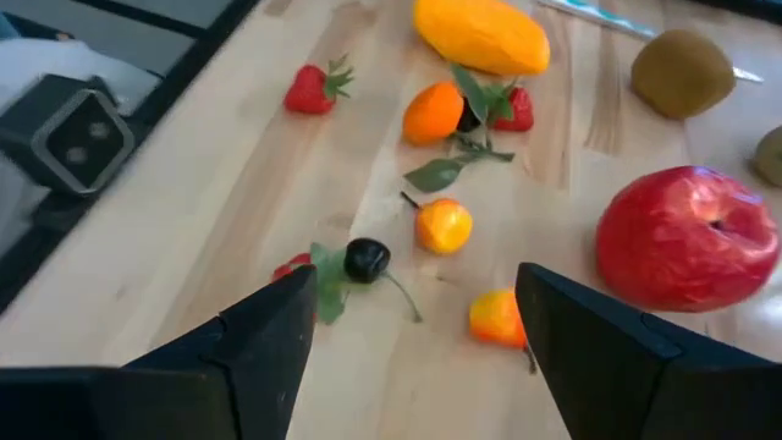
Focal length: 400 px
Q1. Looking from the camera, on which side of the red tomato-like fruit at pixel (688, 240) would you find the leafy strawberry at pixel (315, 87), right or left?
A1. left

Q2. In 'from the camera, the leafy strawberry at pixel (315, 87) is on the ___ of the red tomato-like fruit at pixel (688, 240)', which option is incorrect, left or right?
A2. right

